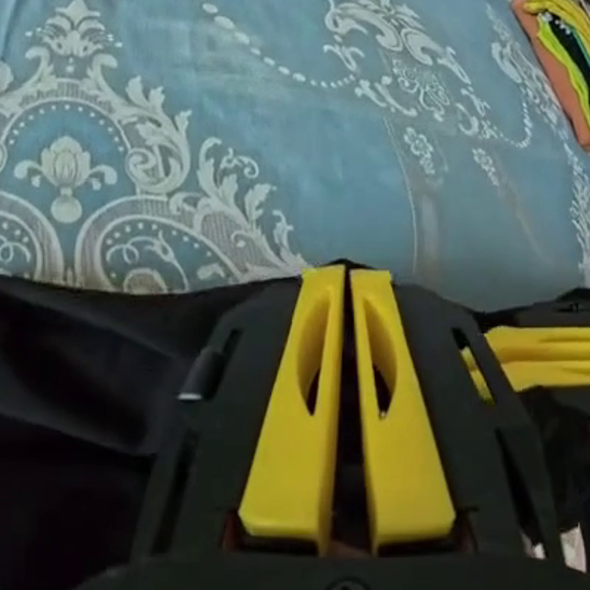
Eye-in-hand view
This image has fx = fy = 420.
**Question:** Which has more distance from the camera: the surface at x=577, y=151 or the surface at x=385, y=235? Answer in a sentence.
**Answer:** Comparing the surface at x=577, y=151 and the surface at x=385, y=235, the more distant object is the surface at x=577, y=151.

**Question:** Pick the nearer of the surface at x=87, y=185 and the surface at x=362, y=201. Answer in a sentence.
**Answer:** Checking the surface at x=87, y=185 against the surface at x=362, y=201, the one with less depth is the surface at x=87, y=185.

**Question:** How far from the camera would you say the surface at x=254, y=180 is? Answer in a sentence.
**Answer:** From the look of it, the surface at x=254, y=180 is 0.446 m from the camera.

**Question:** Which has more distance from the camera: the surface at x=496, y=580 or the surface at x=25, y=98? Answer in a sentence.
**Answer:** Of the surface at x=25, y=98 and the surface at x=496, y=580, the more remote from the camera is the surface at x=25, y=98.

